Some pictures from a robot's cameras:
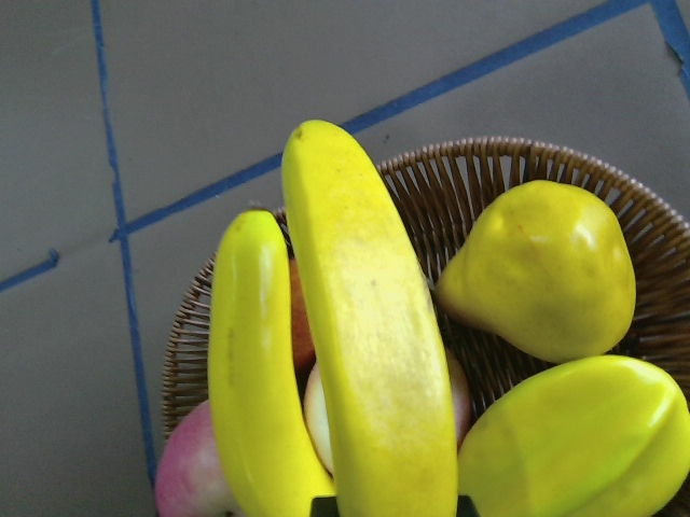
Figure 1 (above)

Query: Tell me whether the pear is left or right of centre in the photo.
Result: right
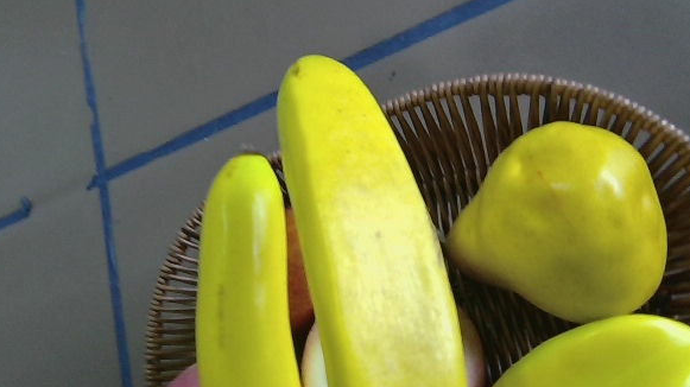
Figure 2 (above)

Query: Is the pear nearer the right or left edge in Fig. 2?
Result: right
